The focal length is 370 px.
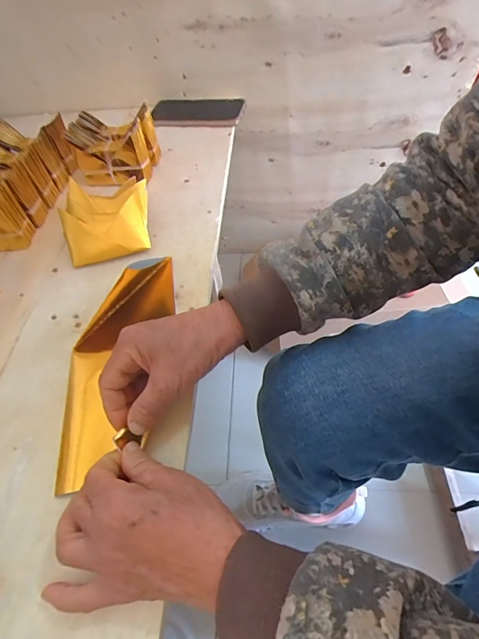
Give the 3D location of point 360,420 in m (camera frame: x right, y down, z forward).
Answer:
(0.087, 0.072, 0.268)

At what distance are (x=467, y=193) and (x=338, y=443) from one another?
19.8 centimetres

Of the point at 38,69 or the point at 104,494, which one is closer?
the point at 104,494

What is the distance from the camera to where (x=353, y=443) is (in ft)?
0.887

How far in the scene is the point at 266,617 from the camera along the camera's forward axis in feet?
0.605

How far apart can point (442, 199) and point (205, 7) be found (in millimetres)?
543

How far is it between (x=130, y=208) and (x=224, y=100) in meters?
0.360

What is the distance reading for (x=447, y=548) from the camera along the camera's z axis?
22.62 inches

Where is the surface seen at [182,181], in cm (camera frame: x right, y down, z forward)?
(-8.2, -20.1, 54.1)

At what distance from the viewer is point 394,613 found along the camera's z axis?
169 millimetres

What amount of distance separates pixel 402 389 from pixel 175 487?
6.91 inches

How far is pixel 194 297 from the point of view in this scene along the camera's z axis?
0.397 meters

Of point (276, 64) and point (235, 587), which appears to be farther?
point (276, 64)

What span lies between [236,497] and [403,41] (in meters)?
0.787

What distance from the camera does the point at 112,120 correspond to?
0.712m

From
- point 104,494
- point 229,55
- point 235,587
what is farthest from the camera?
point 229,55

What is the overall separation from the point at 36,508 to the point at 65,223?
12.38 inches

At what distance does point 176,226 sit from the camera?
0.482 meters

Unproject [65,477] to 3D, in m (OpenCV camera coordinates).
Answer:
(-0.144, 0.131, 0.308)

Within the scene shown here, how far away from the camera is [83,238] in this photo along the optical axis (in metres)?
0.454

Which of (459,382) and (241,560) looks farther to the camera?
(459,382)

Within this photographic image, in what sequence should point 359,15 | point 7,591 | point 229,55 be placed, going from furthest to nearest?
point 229,55, point 359,15, point 7,591

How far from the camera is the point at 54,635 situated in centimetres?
24.7
